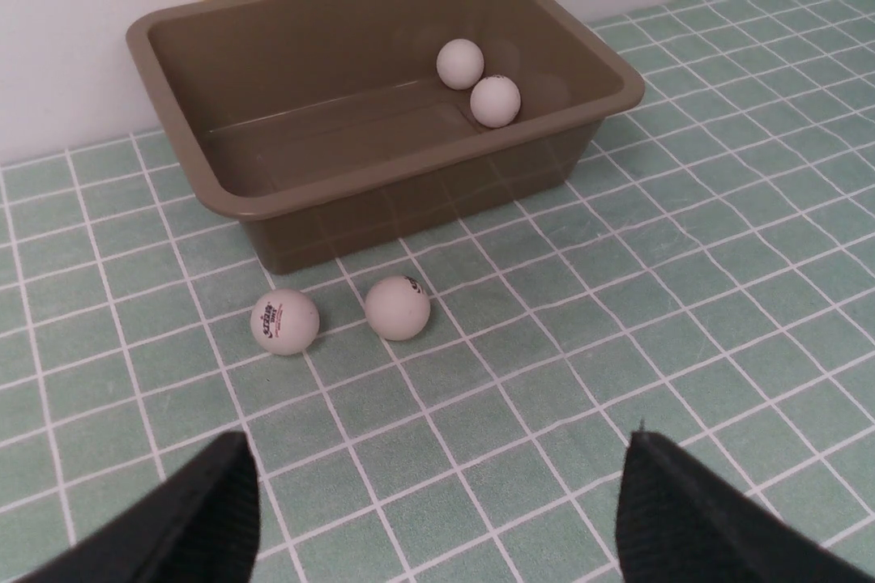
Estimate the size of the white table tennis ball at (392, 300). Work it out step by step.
Real span ≈ 3.9 cm
Endpoints: (379, 281), (415, 335)
Span in the image = √((415 − 379)² + (335 − 281)²) = 65 px
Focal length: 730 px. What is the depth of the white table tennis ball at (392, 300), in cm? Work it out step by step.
Distance from the camera = focal length × real span / span in the image = 730 × 3.9 / 65 = 43.8 cm
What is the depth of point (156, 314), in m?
0.455
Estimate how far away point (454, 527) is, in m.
0.375
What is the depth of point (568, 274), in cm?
49.8
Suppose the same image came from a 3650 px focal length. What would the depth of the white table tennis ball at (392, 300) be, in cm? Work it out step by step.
Distance from the camera = focal length × real span / span in the image = 3650 × 3.9 / 65 = 219.0 cm
